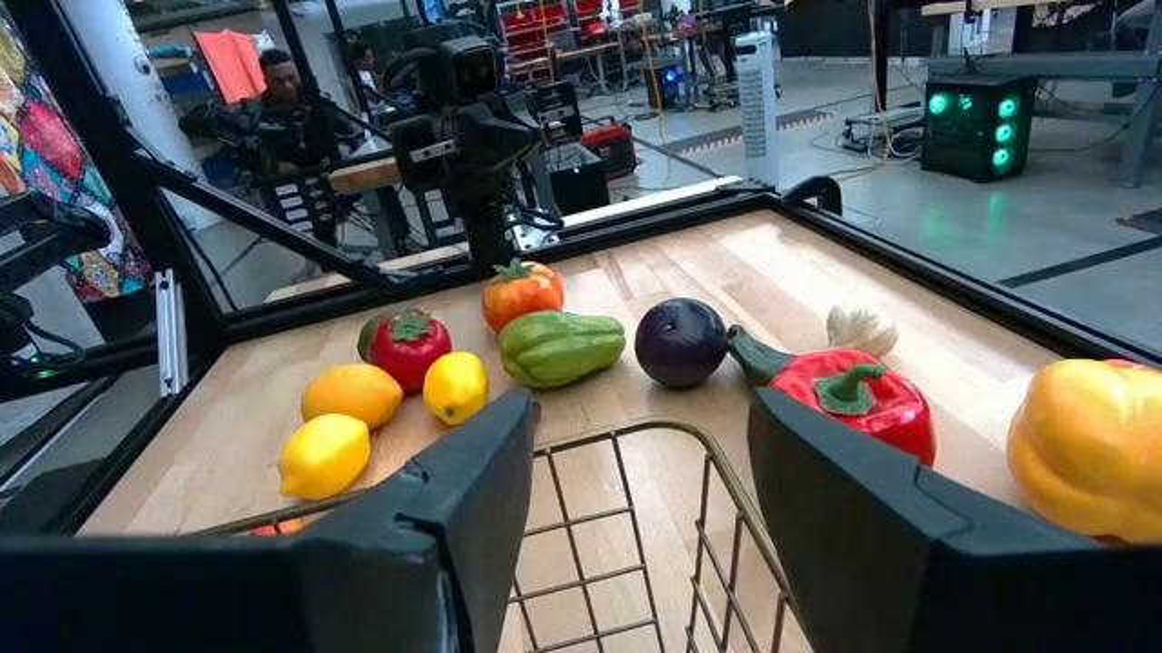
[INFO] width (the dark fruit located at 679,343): 6.6 cm
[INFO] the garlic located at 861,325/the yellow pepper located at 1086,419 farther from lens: the garlic
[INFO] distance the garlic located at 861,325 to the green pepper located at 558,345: 22.0 cm
